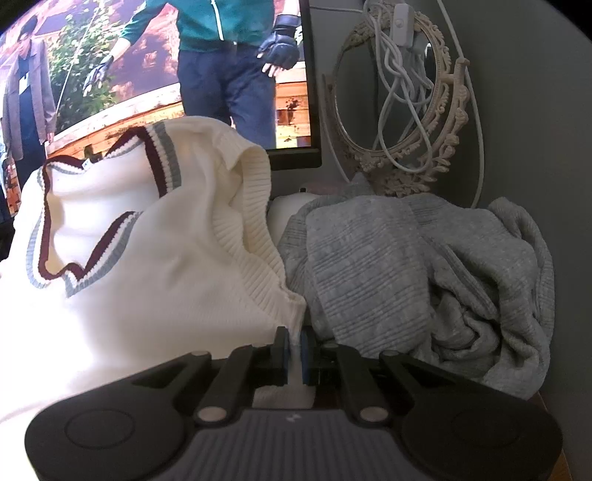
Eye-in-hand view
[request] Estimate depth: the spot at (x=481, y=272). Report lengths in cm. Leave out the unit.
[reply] 11.3
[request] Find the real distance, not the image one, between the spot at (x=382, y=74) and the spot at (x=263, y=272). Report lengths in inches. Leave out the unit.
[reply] 7.3
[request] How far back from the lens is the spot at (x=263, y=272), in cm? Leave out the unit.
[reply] 14.9
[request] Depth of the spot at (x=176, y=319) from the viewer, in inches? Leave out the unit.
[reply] 5.1
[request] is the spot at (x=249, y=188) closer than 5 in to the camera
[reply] no
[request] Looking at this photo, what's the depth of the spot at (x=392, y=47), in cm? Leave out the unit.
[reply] 16.0
